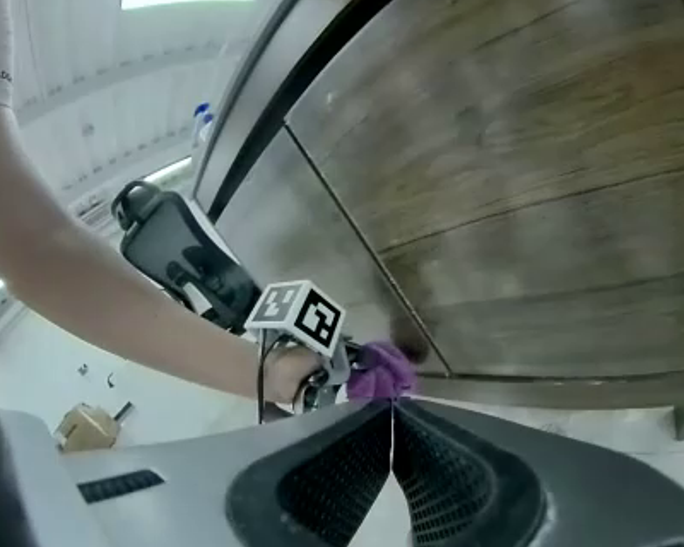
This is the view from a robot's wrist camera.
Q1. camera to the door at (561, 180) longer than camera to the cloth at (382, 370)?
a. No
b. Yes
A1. a.

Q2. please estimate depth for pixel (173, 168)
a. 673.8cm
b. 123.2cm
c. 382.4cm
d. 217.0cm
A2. c.

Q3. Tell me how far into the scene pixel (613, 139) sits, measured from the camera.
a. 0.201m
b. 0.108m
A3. b.

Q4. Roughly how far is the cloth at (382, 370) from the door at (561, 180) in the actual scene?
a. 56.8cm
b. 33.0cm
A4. b.

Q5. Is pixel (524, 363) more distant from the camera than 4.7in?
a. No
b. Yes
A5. b.

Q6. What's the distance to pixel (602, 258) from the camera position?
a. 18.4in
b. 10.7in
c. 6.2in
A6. c.

